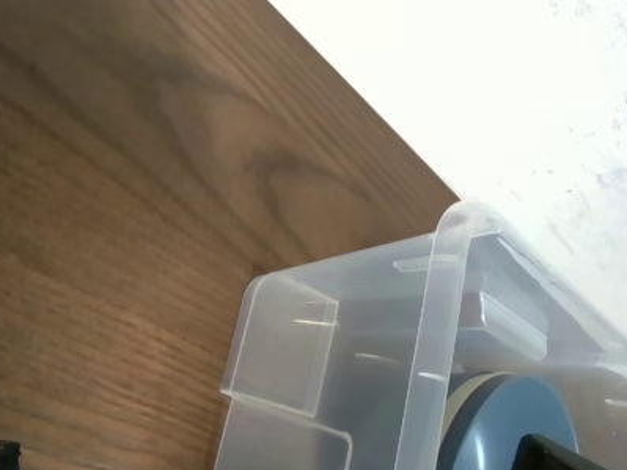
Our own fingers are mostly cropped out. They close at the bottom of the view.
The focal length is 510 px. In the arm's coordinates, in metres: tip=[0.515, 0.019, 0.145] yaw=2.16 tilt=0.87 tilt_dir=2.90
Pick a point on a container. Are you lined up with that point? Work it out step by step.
Container: pixel (439, 308)
Spot straight below the gripper: (9, 387)
Error right in the picture ≈ 0.106 m
Error up in the picture ≈ 0.033 m
Picture right, in the arm's axes = (cos(yaw), sin(yaw)) = (cos(2.16), sin(2.16)) = (-0.556, 0.831)
Picture up, in the arm's axes = (-sin(yaw), cos(yaw)) = (-0.831, -0.556)
Move = error right × picture right + error up × picture up = 0.106 × (-0.556, 0.831) + 0.033 × (-0.831, -0.556) = (-0.086, 0.070) m
New position = tip + move = (0.515, 0.019) + (-0.086, 0.070) = (0.429, 0.089) m
Distance to move = √((-0.086)² + 0.070²) = 0.111 m
Lined up (within 0.02 m)? 0.111 ≥ 0.02, so no
